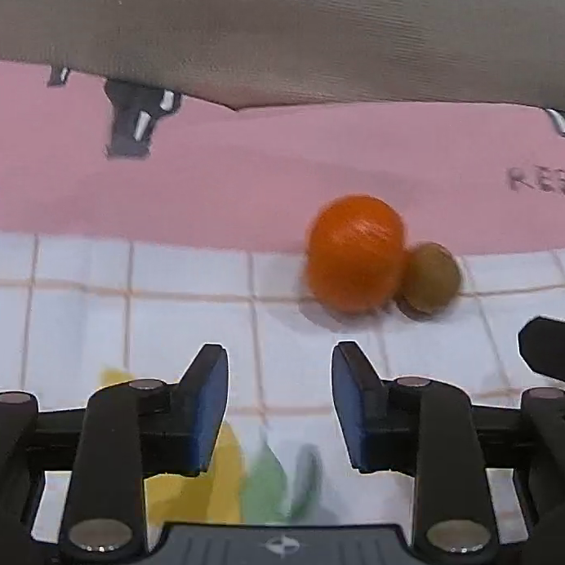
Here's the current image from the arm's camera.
Range to the small brown round fruit seen at x=430, y=285?
A. 165 mm
B. 238 mm
Answer: B.
Does a 88 mm opening suffice to grasp the orange seen at x=358, y=233 across its width?
A. No
B. Yes
Answer: B.
In this picture, how far from the camera is the orange seen at x=358, y=233?
A. 28 mm
B. 56 mm
C. 112 mm
D. 222 mm
Answer: D.
